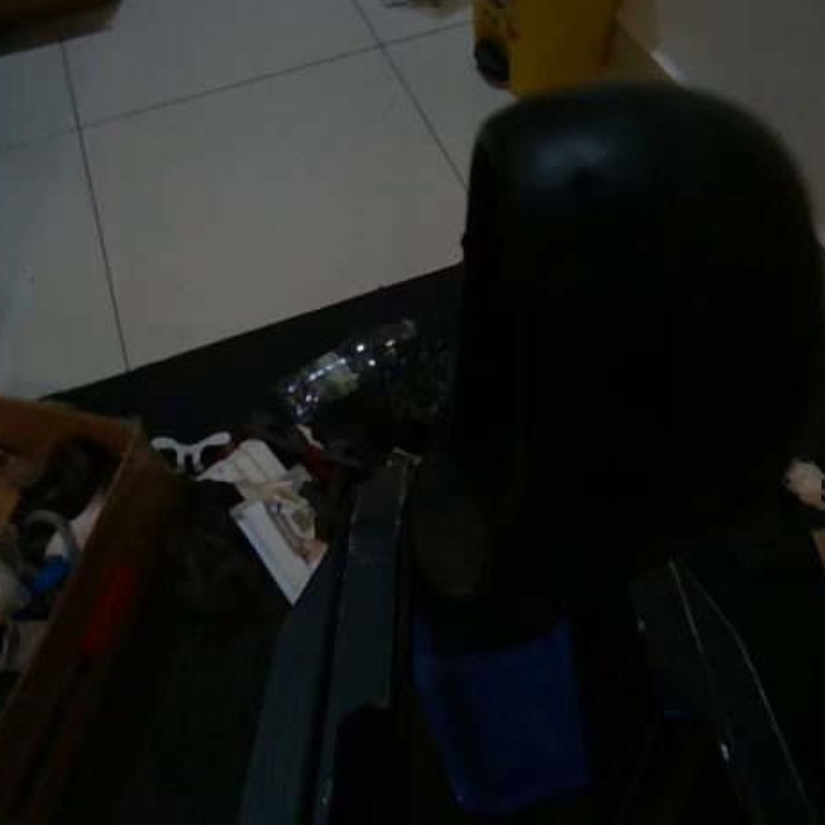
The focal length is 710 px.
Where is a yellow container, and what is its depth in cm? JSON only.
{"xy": [544, 18], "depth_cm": 93.9}
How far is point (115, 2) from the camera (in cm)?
117.5
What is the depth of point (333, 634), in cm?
7.0
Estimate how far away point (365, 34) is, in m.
1.12
